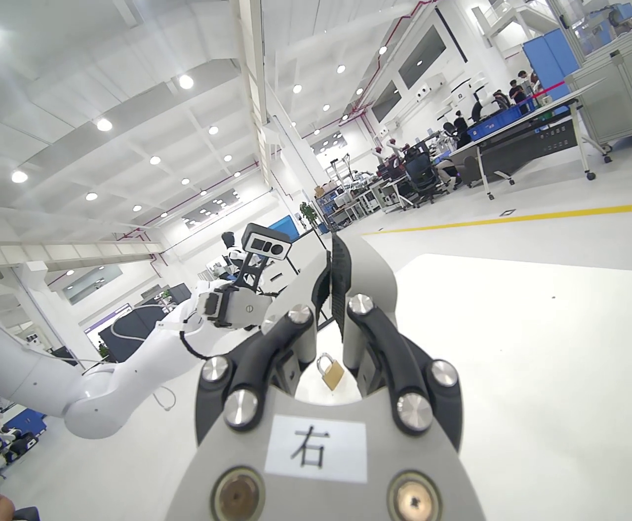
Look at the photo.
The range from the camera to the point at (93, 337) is 16.3 feet.
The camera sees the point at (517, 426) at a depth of 0.7 feet.
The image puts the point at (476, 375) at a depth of 1.0 feet.
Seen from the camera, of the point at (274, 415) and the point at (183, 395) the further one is the point at (183, 395).
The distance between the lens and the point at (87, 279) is 17.3 feet.
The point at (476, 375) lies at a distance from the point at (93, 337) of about 24.0 feet.
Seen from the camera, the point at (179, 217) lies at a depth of 21.3 feet.
